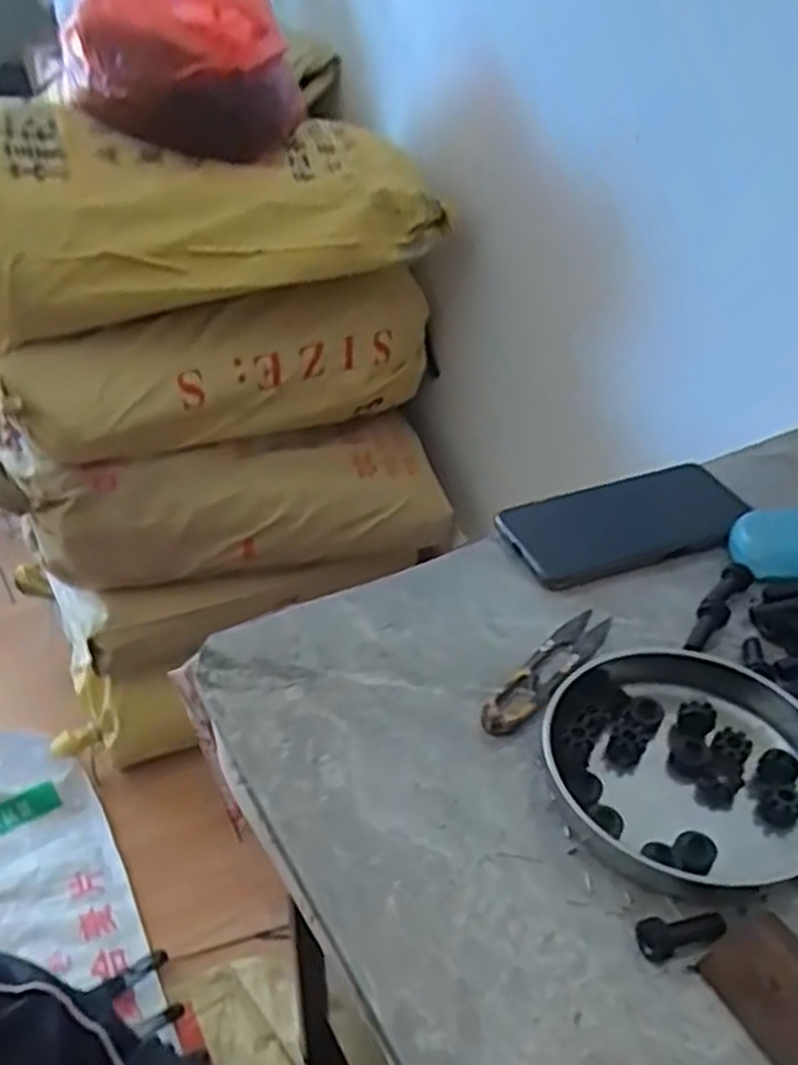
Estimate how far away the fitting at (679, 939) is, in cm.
36.9
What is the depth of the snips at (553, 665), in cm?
47.7
